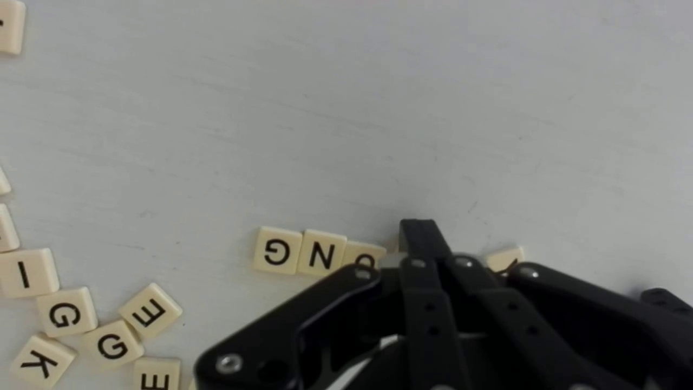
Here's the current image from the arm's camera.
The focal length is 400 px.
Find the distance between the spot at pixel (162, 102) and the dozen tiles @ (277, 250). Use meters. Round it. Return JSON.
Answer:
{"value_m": 0.07}
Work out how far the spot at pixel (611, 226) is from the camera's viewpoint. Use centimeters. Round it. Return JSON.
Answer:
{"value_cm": 19}
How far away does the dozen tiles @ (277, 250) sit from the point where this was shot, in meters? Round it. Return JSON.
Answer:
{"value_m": 0.17}
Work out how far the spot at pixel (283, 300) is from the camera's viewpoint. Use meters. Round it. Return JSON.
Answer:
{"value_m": 0.18}
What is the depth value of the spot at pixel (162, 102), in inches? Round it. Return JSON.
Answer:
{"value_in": 6}
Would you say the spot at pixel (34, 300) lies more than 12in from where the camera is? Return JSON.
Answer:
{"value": false}
